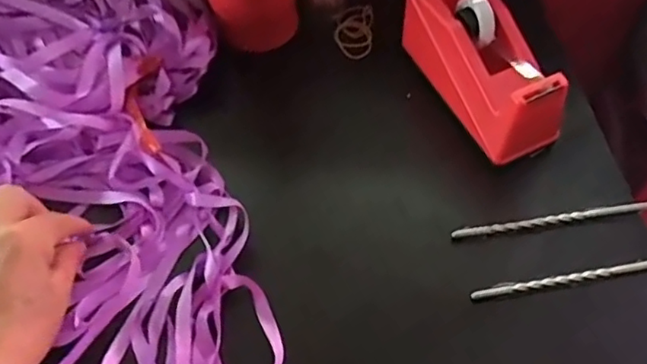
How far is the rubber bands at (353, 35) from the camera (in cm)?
53.6
